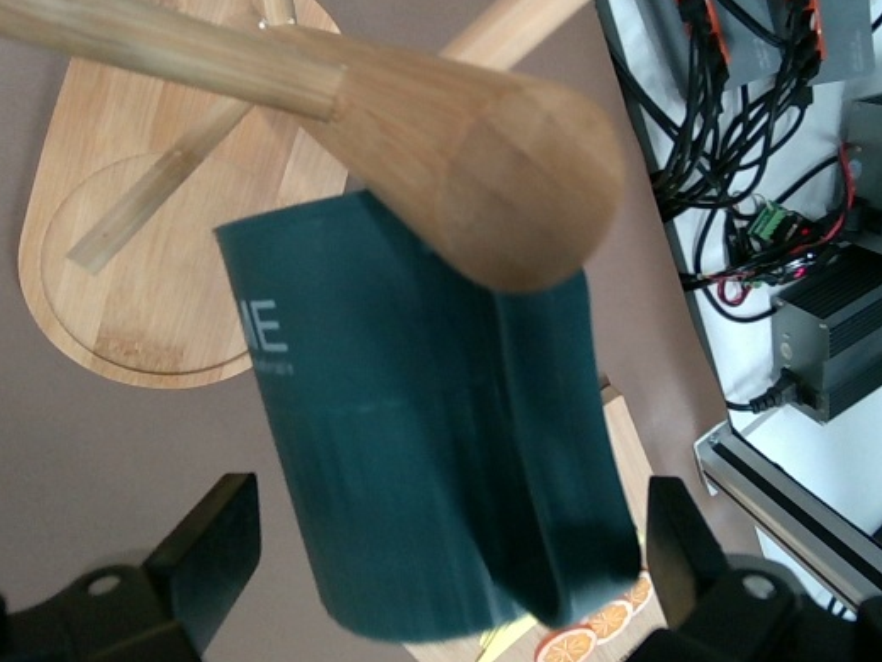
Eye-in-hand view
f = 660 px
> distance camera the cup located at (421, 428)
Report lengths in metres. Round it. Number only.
0.12
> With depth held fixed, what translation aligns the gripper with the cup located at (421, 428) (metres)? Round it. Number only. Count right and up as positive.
0.00, 0.04
